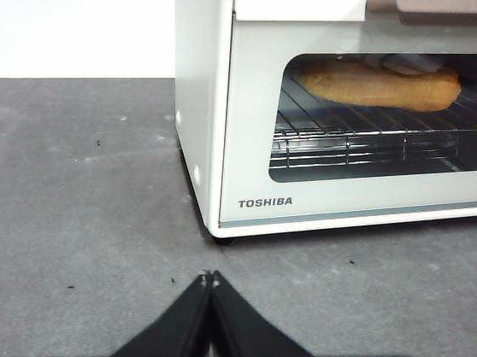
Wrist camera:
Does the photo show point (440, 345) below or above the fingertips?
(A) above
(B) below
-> B
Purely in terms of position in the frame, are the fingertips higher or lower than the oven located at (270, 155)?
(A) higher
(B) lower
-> B
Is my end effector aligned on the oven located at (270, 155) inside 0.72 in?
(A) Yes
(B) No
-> B
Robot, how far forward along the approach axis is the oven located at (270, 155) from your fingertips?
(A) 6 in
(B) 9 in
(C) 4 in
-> A
